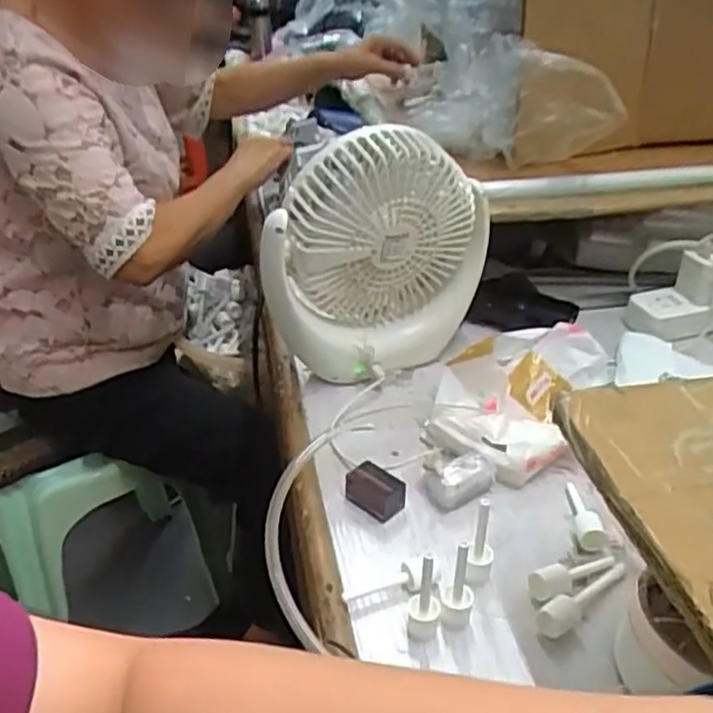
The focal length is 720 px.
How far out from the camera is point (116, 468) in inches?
38.35

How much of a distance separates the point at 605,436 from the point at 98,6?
63.9cm

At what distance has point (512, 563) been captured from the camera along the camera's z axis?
476 mm

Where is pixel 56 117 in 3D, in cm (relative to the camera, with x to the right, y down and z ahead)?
(-30.8, -24.5, 73.7)

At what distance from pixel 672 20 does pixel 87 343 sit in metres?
0.776

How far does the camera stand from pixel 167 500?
147.2 cm

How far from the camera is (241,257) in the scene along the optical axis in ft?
3.905

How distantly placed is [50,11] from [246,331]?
0.470 metres

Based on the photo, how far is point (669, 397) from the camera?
38.7 cm

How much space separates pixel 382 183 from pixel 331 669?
424 mm

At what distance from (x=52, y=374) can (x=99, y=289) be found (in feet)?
0.404

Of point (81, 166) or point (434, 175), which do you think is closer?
point (434, 175)

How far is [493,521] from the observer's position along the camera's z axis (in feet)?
1.665

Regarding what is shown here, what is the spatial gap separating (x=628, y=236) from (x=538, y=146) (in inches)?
6.76

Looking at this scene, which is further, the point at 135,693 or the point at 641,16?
the point at 641,16

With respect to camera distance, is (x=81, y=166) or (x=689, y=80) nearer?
(x=81, y=166)

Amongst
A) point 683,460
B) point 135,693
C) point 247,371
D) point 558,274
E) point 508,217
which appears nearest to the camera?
point 135,693

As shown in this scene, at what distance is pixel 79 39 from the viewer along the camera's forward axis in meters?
0.752

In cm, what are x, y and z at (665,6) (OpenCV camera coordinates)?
(32.2, -36.5, 75.1)

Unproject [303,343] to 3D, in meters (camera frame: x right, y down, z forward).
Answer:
(-0.047, -0.012, 0.634)

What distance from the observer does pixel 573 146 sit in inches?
30.50

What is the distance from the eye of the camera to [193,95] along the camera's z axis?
1.056m

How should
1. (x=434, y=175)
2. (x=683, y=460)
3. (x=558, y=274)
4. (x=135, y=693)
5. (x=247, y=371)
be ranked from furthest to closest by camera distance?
(x=247, y=371)
(x=558, y=274)
(x=434, y=175)
(x=683, y=460)
(x=135, y=693)
